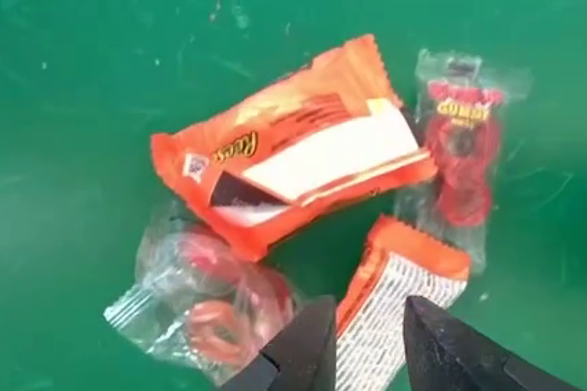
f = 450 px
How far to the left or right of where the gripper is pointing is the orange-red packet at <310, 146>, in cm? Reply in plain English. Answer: Taken left-right from the claw, the orange-red packet at <310, 146> is located 1.9 centimeters left.
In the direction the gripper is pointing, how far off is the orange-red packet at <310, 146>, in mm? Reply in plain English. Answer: The orange-red packet at <310, 146> lies ahead of the gripper tips, along the gripper axis, by 53 millimeters.
